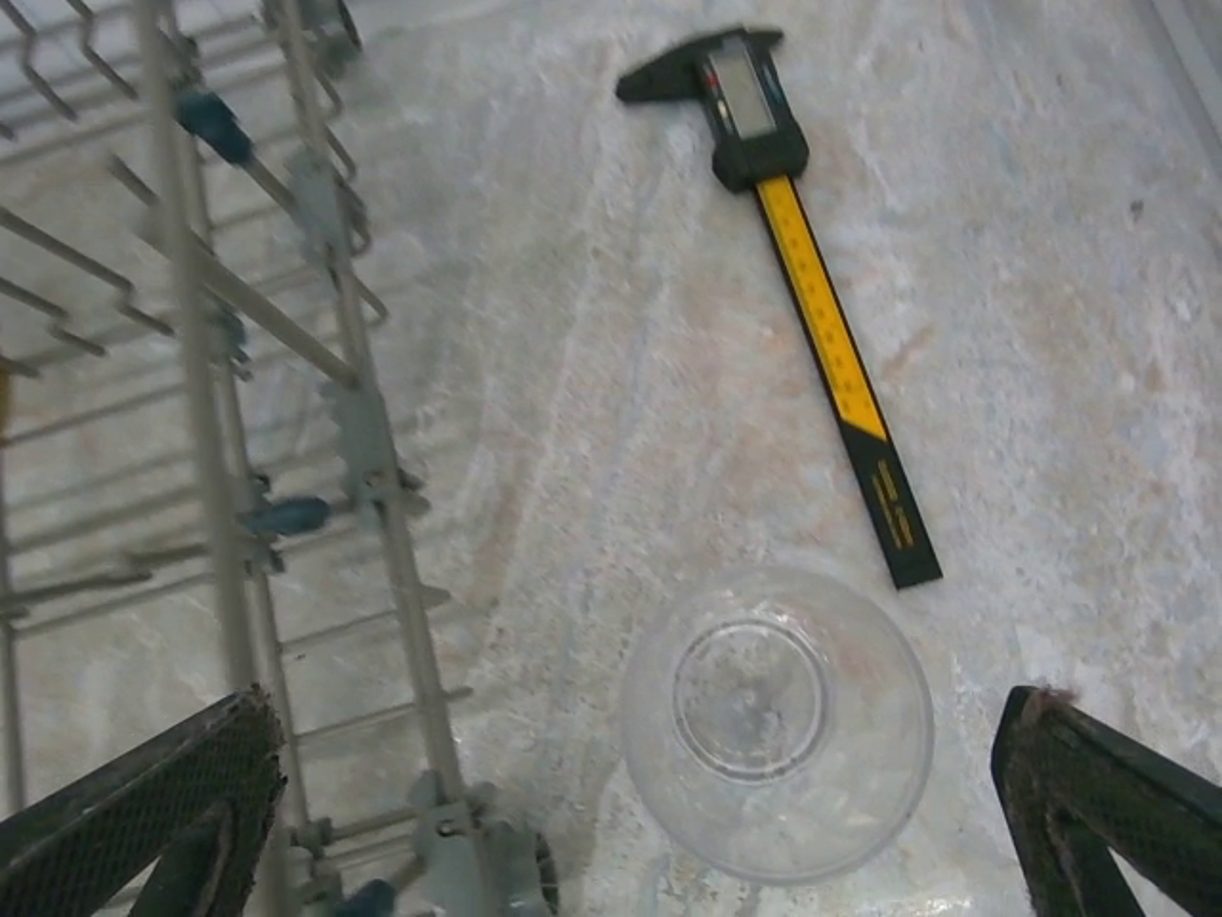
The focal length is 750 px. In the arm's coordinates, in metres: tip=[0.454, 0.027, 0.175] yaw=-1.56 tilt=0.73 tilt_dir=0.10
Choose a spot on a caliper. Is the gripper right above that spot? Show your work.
Caliper: pixel (802, 268)
Spot straight below the gripper: (672, 692)
Gap right in the image ≈ 0.053 m
Gap up in the image ≈ 0.151 m
Image right, in the arm's axes = (cos(yaw), sin(yaw)) = (cos(-1.56), sin(-1.56)) = (0.011, -1.000)
Image up, in the arm's axes = (-sin(yaw), cos(yaw)) = (1.000, 0.011)
Move = gap right × image right + gap up × image up = 0.053 × (0.011, -1.000) + 0.151 × (1.000, 0.011) = (0.152, -0.051) m
Target = tip + move = (0.454, 0.027) + (0.152, -0.051) = (0.606, -0.024) m
Distance to move = √(0.152² + (-0.051)²) = 0.160 m
Lined up (within 0.02 m)? 0.160 ≥ 0.02, so no
